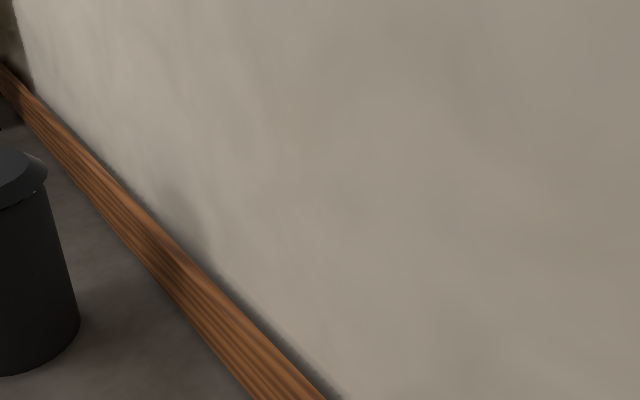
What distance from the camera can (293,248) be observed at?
3.667ft

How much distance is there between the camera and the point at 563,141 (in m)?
0.55

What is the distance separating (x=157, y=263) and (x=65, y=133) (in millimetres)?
1168

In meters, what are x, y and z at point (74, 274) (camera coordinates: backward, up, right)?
(-1.782, -0.331, -1.090)

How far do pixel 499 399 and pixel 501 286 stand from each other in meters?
0.25

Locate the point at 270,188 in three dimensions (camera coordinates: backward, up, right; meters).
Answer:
(-1.107, 0.032, -0.137)

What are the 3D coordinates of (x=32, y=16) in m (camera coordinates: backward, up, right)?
(-2.334, 1.067, -1.672)

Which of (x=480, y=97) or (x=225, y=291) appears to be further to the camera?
(x=225, y=291)

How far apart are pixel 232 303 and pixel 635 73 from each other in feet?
4.06

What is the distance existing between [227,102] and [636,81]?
92.0 cm

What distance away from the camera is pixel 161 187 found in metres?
1.70

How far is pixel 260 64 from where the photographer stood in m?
0.97

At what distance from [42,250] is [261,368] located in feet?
2.56

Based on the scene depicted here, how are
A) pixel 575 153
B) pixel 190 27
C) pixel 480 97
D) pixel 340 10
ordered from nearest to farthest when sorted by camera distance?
pixel 575 153 → pixel 480 97 → pixel 340 10 → pixel 190 27

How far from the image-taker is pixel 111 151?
2.05m

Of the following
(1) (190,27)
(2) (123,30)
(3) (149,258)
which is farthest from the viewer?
(3) (149,258)

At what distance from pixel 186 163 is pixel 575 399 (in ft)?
4.21

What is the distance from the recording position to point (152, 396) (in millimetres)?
1362

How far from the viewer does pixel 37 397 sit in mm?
1317

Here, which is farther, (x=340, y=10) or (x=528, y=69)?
(x=340, y=10)

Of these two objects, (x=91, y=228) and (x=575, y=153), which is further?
(x=91, y=228)

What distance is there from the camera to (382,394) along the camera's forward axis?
1.03 meters

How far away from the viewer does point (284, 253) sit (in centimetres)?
116.0
